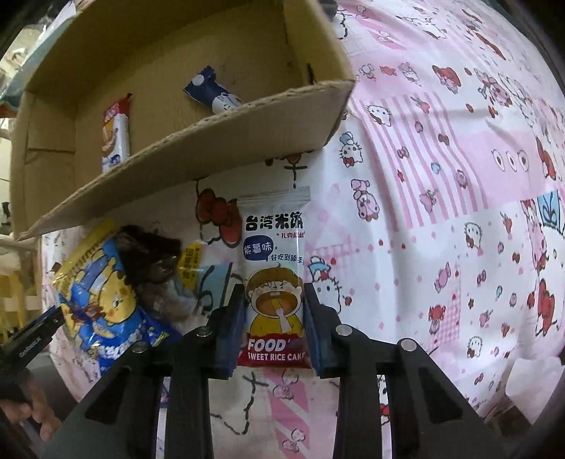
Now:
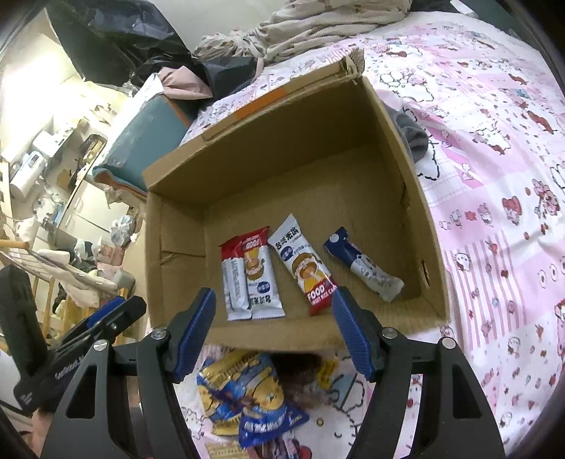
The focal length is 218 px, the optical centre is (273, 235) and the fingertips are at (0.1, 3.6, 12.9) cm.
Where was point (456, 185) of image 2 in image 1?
[368, 44]
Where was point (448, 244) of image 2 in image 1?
[359, 93]
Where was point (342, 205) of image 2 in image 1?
[214, 51]
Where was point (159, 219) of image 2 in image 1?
[29, 116]
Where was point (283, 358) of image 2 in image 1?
[132, 246]
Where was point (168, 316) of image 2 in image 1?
[30, 222]
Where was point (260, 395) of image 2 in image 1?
[106, 302]
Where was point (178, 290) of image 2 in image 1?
[40, 190]
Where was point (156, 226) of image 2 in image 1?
[25, 124]
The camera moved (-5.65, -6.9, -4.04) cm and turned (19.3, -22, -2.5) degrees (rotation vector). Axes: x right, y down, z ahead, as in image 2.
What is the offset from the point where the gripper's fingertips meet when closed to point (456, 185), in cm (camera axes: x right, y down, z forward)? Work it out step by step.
Same point in image 1: (368, 44)
Lens distortion: too large to triangulate
Depth by eye ≈ 17.0 cm
Right of the camera ≈ 19.8 cm
Down from the camera ≈ -5.4 cm
From the fingertips = (right, down, depth) − fingertips = (19.8, -5.4, 17.0) − (0.1, 3.6, 12.9) = (19.7, -9.0, 4.1) cm
If I closed now, would that point be between the fingertips? no
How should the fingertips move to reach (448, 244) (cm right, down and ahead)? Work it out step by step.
Same point in image 1: (359, 93)
Lens distortion: too large to triangulate
Depth by eye ≈ 16.4 cm
Right of the camera ≈ 17.3 cm
Down from the camera ≈ 1.0 cm
From the fingertips = (right, down, depth) − fingertips = (17.3, 1.0, 16.4) − (0.1, 3.6, 12.9) = (17.2, -2.6, 3.5) cm
If I closed now, would that point be between the fingertips? no
